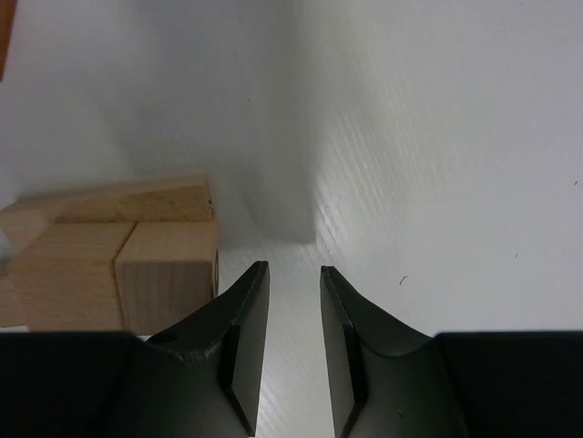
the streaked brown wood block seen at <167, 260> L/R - Left
